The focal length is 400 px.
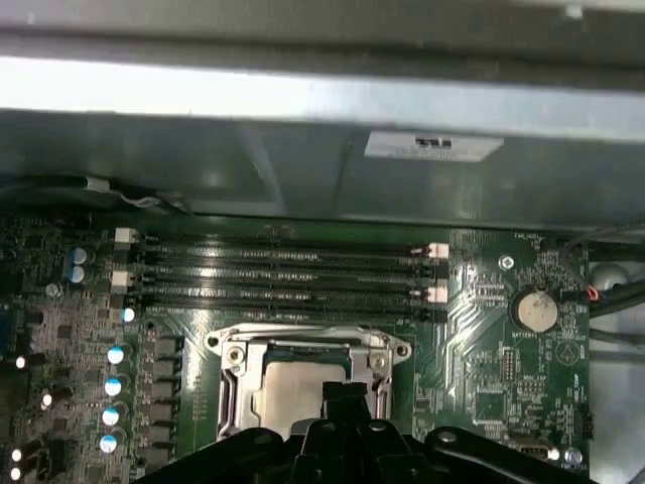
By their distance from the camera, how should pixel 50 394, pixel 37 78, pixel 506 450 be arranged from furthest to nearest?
pixel 50 394 > pixel 506 450 > pixel 37 78

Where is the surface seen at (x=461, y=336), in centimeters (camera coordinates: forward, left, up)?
(20.0, -7.1, -4.5)

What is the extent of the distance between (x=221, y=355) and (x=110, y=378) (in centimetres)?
5.3

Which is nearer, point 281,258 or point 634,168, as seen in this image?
point 634,168

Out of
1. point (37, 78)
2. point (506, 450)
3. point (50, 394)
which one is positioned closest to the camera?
point (37, 78)

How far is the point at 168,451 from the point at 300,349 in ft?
0.258

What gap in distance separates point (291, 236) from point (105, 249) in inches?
3.73

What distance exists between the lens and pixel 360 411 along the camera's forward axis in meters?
0.130

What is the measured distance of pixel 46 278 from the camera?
199 millimetres

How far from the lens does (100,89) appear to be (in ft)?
0.180

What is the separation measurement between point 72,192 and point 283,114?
15.2cm

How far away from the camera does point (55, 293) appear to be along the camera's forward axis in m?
0.197

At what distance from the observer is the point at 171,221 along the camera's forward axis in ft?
0.661

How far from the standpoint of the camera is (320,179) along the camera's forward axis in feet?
0.427

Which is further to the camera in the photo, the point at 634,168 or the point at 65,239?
the point at 65,239

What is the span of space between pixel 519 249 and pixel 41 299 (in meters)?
0.243

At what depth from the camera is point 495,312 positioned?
20.2cm

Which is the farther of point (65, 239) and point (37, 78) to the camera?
point (65, 239)

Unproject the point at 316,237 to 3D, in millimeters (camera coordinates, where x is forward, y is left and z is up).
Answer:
(202, 2, 5)

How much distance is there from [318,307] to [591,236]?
0.480 feet

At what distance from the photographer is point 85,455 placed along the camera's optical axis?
0.632 feet

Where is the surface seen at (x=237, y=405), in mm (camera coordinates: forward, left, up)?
(191, 40, -76)

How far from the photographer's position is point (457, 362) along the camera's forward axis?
0.199 m
